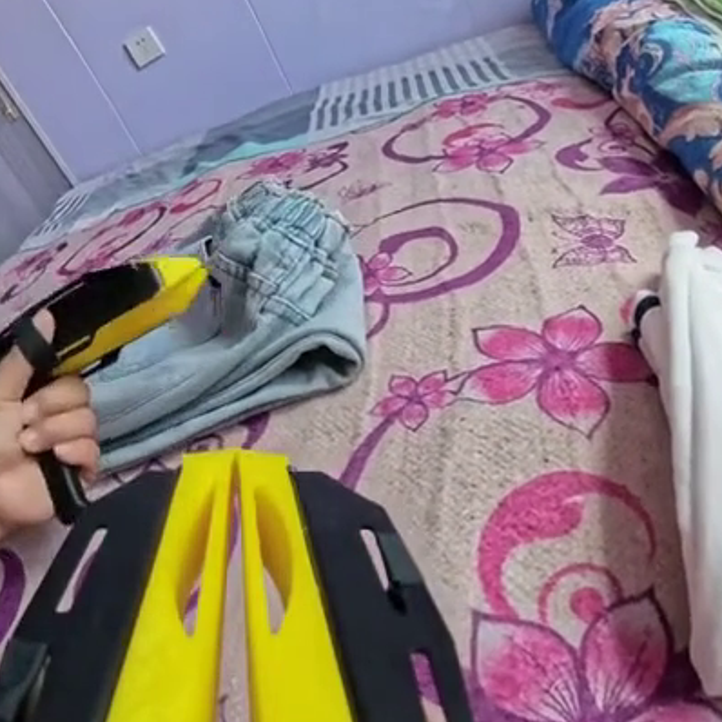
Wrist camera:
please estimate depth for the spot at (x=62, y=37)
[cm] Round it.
That's 120 centimetres.
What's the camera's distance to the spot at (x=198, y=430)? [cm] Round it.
It's about 35 centimetres away.
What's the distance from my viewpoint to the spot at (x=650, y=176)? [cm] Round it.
That's 46 centimetres.
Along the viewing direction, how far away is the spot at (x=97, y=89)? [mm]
It's 1310 millimetres away.
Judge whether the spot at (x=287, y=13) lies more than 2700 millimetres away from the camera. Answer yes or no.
No.
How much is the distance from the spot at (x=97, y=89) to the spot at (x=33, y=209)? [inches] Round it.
Straight line: 22 inches.
